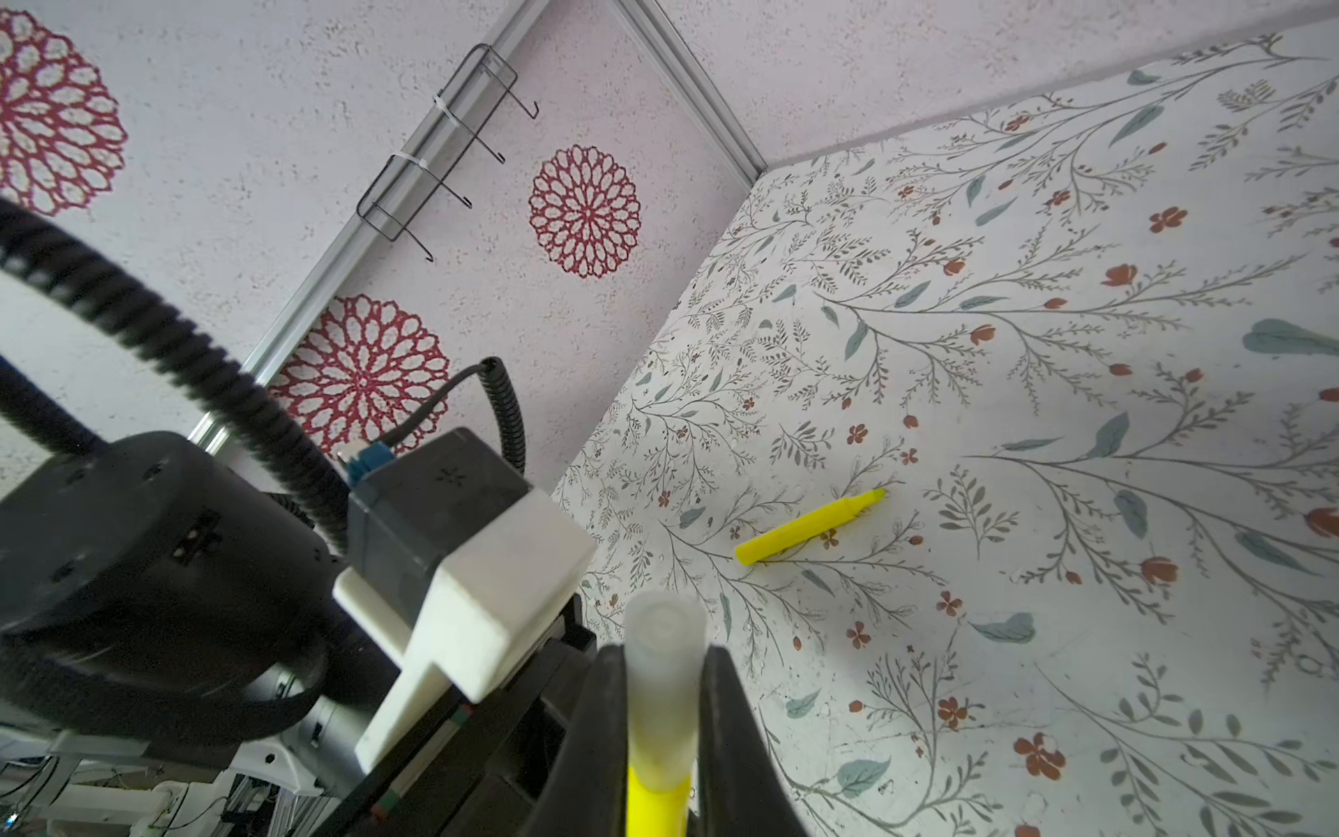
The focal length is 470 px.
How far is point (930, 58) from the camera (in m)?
0.481
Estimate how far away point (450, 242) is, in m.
0.621
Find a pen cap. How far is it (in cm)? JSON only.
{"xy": [667, 617], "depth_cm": 8.8}
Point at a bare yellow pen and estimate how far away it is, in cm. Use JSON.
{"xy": [839, 513], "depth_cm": 32.8}
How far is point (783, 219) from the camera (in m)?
0.613
